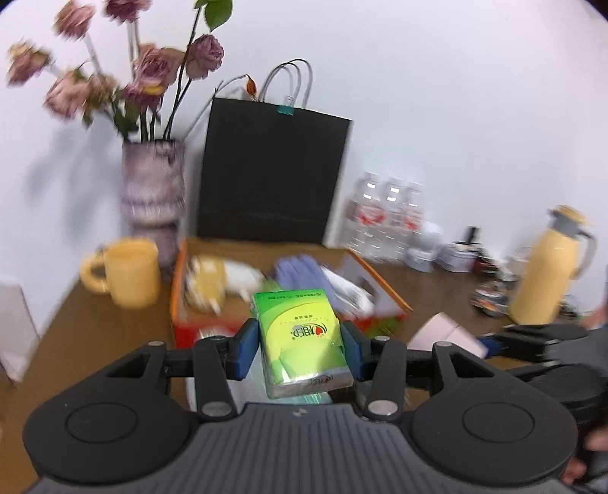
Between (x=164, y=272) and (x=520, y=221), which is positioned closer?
(x=164, y=272)

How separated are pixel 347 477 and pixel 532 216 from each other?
4.149 ft

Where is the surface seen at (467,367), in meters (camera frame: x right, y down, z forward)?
(0.055, 0.037, 0.078)

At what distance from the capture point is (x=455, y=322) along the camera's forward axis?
1.670 feet

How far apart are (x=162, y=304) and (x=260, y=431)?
16.33 inches

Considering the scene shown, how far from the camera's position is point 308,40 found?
0.468 meters

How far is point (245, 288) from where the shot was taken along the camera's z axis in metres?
0.457

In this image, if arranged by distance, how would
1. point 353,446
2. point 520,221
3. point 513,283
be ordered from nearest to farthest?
point 353,446, point 513,283, point 520,221

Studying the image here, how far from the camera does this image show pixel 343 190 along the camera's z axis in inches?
25.48

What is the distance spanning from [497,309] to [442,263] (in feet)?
0.820

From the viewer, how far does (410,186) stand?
0.667 m

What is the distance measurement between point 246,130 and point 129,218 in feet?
0.850

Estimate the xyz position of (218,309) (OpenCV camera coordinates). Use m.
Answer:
(-0.121, 0.078, 0.396)

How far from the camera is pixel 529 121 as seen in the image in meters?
0.670

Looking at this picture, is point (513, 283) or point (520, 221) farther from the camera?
point (520, 221)

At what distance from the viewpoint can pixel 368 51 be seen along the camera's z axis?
1.648 ft

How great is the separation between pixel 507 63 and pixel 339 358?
1.012 m

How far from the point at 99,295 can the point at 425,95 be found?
0.813 metres

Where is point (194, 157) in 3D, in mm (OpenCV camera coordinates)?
(-217, -198, 523)

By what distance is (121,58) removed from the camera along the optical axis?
0.384 m

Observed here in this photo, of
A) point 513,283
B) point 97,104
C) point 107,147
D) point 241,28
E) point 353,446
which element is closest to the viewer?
point 353,446

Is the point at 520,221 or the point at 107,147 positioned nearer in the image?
the point at 107,147

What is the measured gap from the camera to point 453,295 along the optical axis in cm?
62.3
